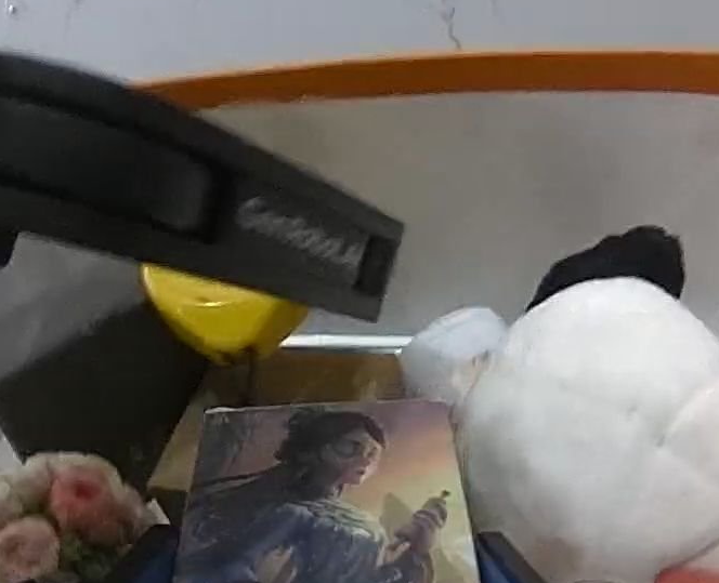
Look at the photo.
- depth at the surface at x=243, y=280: 0.111m
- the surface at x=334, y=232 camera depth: 0.121m
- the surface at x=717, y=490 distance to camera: 0.153m
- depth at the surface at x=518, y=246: 0.263m
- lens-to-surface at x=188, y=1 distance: 1.323m
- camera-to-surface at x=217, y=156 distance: 0.101m
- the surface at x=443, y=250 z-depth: 0.269m
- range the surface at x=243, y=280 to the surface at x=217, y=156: 0.019m
